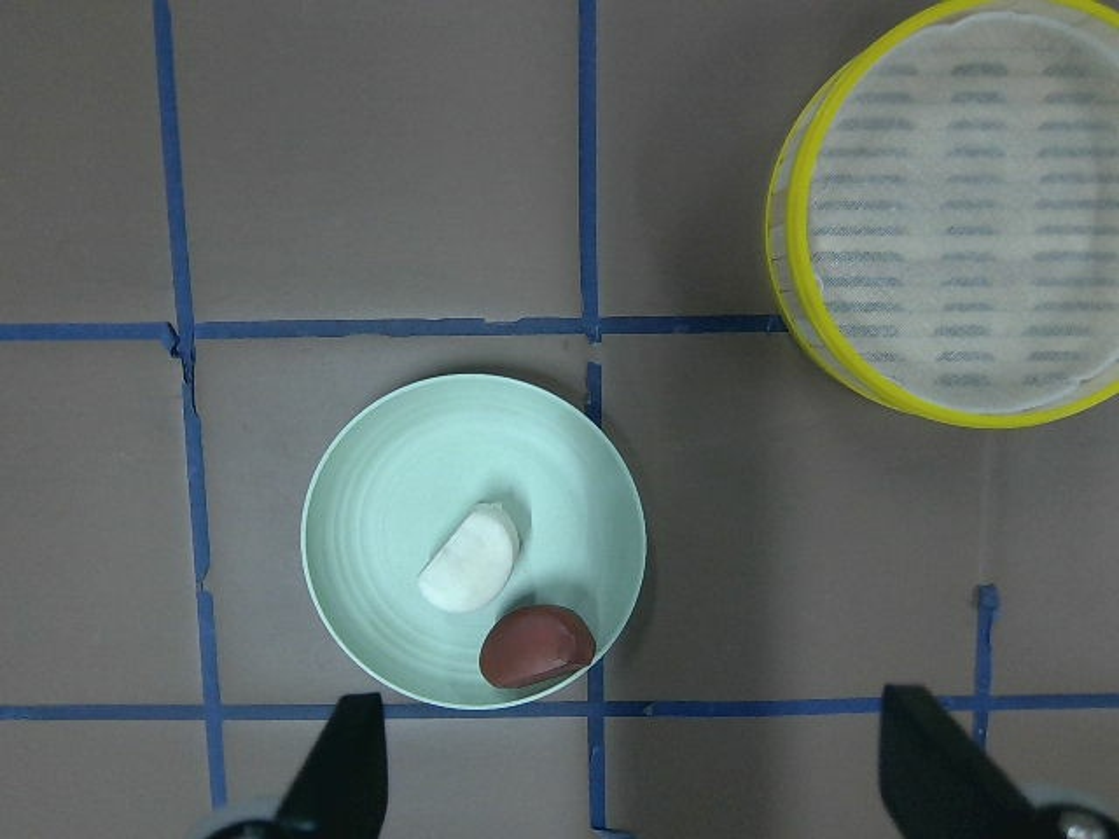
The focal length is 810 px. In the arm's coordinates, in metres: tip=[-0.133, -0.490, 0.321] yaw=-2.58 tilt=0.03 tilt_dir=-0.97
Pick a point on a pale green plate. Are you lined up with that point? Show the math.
Pale green plate: at (448, 444)
Spot straight below the gripper: (590, 475)
Error right in the picture ≈ -0.084 m
Error up in the picture ≈ 0.019 m
Picture right, in the arm's axes = (cos(yaw), sin(yaw)) = (cos(-2.58), sin(-2.58)) = (-0.846, -0.533)
Picture up, in the arm's axes = (-sin(yaw), cos(yaw)) = (0.533, -0.846)
Move = error right × picture right + error up × picture up = -0.084 × (-0.846, -0.533) + 0.019 × (0.533, -0.846) = (0.081, 0.029) m
Target = tip + move = (-0.133, -0.490) + (0.081, 0.029) = (-0.052, -0.461) m
Distance to move = √(0.081² + 0.029²) = 0.086 m
Lined up (within 0.02 m)? 0.086 ≥ 0.02, so no
